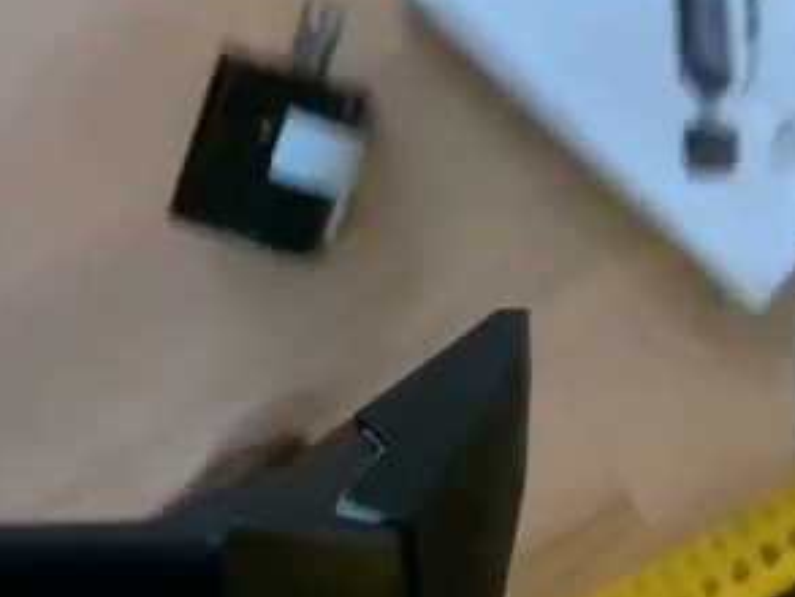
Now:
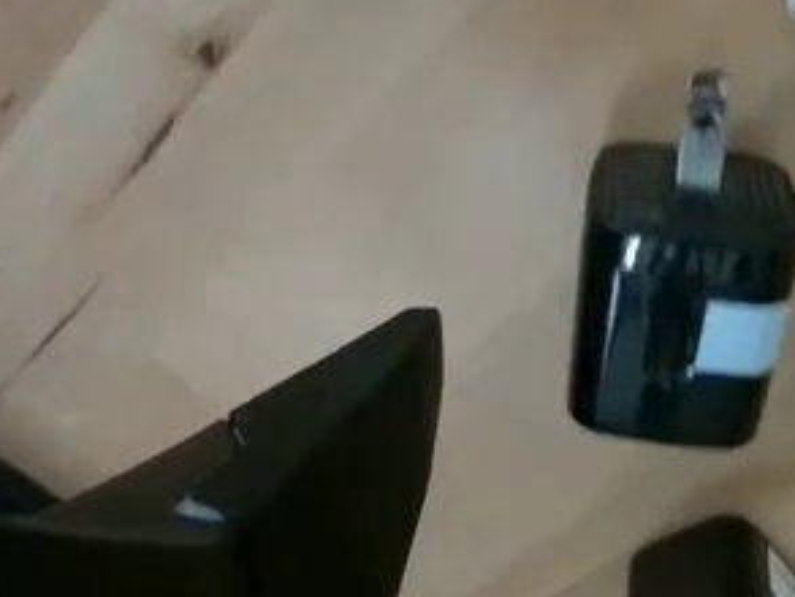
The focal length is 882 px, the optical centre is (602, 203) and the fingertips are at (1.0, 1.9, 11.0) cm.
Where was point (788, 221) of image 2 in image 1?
[361, 90]
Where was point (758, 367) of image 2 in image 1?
[324, 187]
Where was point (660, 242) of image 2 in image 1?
[265, 80]
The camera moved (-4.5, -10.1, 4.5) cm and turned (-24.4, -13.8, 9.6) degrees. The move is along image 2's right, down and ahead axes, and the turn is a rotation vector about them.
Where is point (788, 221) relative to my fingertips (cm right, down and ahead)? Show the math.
Match in image 1: (361, 90)
Lens distortion: small
Without the rotation = (361, 90) rotated by (24.4, 13.8, -9.6) degrees = (511, -295)
Shift in y = -295 - 221 = -516 px
Pixels from centre = -295 - 203 = -498 px
Depth = (focal length × move down - pixels from centre × move ahead) / shift = (882 × (-10.1) - (-498) × 4.5) / (-516) = (-8908.2 - (-2241)) / (-516) = -6667.2 / (-516) = 12.9 cm
Right of the camera = (x - centre x) × depth / focal length = (788 - 602) × 12.9 / 882 = 2.7 cm
Down from the camera = (y - centre y) × depth / focal length = (221 - 203) × 12.9 / 882 = 0.3 cm
From the fingertips = (right, down, depth) - fingertips = (2.7, 0.3, 12.9) - (1.0, 1.9, 11.0) = (1.7, -1.6, 1.9) cm
Is that point where the fingertips would close? no
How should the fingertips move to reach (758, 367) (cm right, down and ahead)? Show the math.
Match in image 1: (324, 187)
Lens distortion: small
Without the rotation = (324, 187) rotated by (24.4, 13.8, -9.6) degrees = (501, -172)
Shift in y = -172 - 367 = -539 px
Pixels from centre = -172 - 203 = -375 px
Depth = (focal length × move down - pixels from centre × move ahead) / shift = (882 × (-10.1) - (-375) × 4.5) / (-539) = (-8908.2 - (-1687.5)) / (-539) = -7220.7 / (-539) = 13.4 cm
Right of the camera = (x - centre x) × depth / focal length = (758 - 602) × 13.4 / 882 = 2.4 cm
Down from the camera = (y - centre y) × depth / focal length = (367 - 203) × 13.4 / 882 = 2.5 cm
From the fingertips = (right, down, depth) - fingertips = (2.4, 2.5, 13.4) - (1.0, 1.9, 11.0) = (1.4, 0.6, 2.4) cm
Is that point where the fingertips would close? no
